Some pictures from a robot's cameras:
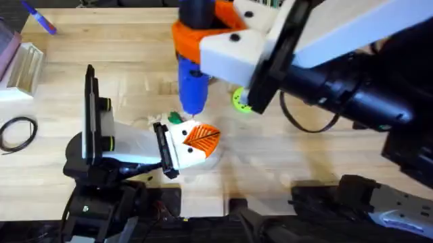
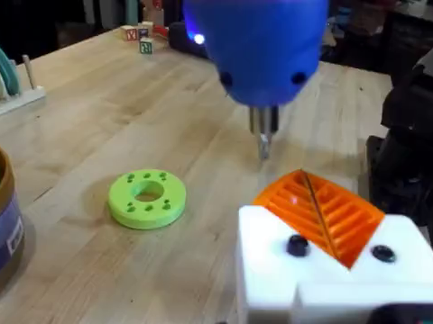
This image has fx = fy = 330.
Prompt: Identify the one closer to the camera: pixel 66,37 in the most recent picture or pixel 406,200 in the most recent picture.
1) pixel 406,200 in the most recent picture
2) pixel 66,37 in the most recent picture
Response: 1) pixel 406,200 in the most recent picture

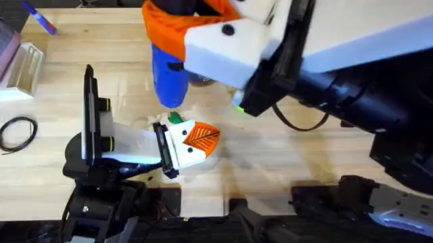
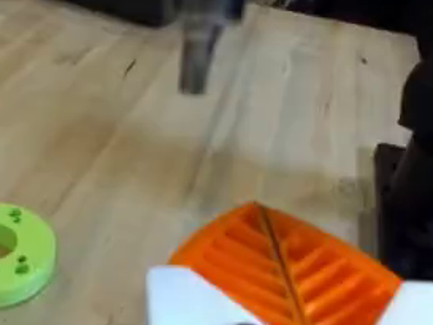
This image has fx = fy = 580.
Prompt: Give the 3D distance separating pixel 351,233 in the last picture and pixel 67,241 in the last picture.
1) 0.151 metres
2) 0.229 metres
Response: 2) 0.229 metres

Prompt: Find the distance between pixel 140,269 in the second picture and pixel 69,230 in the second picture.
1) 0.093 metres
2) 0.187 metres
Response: 1) 0.093 metres

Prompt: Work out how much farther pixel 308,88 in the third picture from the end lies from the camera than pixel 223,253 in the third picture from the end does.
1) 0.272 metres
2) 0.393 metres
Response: 2) 0.393 metres

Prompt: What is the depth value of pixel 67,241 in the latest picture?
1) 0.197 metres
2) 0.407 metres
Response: 2) 0.407 metres

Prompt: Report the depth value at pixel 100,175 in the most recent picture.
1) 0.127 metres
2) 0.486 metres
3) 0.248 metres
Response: 2) 0.486 metres

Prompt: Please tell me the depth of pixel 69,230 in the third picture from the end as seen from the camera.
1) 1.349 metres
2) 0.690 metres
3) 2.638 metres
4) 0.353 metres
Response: 4) 0.353 metres

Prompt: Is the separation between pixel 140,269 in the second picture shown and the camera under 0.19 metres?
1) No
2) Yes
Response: 1) No

